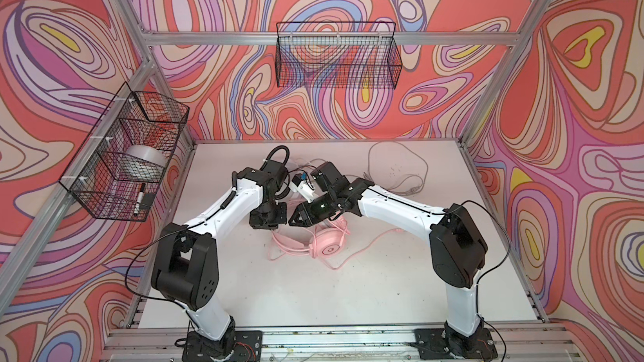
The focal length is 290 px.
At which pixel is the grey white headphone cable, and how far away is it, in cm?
(427, 171), 114.1 cm
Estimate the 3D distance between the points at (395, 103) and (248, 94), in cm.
58.8
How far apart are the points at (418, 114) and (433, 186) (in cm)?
31.1
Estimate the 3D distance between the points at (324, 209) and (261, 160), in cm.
21.1
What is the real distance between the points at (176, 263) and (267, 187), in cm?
23.4
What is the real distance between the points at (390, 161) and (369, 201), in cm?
59.9
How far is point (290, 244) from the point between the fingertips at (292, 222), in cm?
6.7
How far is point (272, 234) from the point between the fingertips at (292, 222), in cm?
6.7
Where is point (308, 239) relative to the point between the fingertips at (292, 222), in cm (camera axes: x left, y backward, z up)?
-4.9, 3.6, -4.1
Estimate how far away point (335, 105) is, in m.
1.160
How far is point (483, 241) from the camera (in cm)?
53.6
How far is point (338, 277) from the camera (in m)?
0.864
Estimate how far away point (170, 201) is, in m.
1.092
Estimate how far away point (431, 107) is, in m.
1.177
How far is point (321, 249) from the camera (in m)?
0.788
